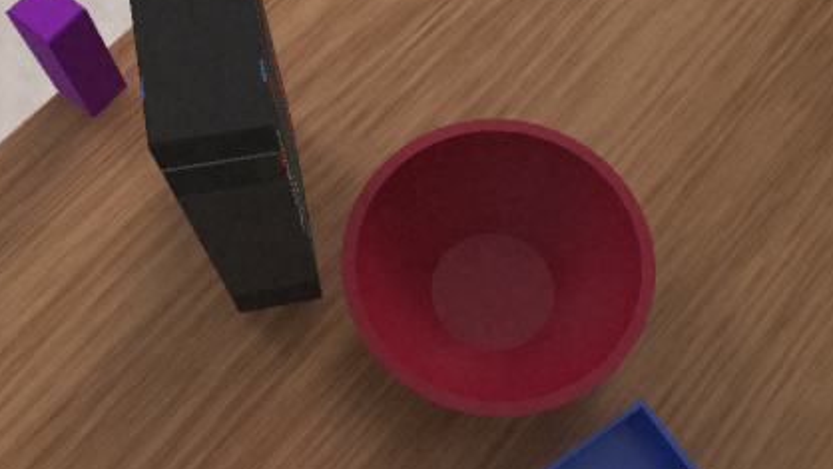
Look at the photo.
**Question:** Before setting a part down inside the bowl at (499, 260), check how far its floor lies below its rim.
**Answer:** 3.3 cm

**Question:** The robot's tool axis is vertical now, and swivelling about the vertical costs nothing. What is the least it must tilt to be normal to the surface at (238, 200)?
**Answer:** 90°

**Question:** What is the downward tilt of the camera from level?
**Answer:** 69°

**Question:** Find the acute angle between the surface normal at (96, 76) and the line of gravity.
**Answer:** 90°

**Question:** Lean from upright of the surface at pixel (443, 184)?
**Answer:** 39°

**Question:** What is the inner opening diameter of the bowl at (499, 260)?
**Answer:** 9.7 cm

